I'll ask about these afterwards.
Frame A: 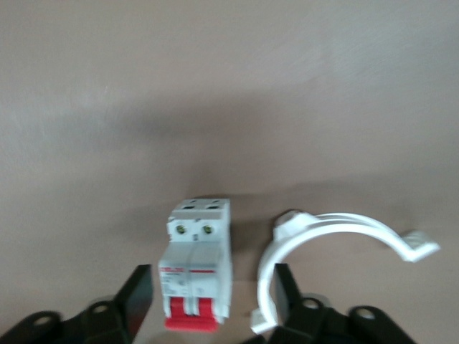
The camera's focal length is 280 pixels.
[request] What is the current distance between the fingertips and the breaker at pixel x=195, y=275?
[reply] 1.0 cm
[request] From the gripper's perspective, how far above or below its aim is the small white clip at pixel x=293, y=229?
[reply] 1.4 cm up
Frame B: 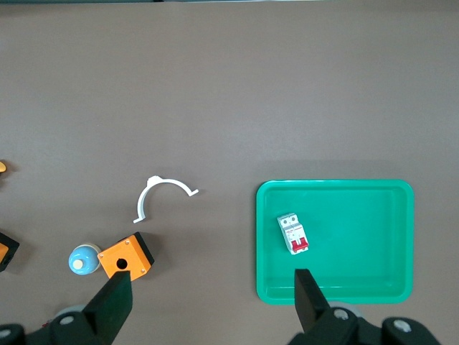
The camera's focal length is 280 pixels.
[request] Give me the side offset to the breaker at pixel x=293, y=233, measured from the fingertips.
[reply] 13.6 cm right
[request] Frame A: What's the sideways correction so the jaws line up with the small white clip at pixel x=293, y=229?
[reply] 5.6 cm right
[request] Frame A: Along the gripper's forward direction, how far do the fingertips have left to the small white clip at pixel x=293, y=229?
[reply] 4.0 cm
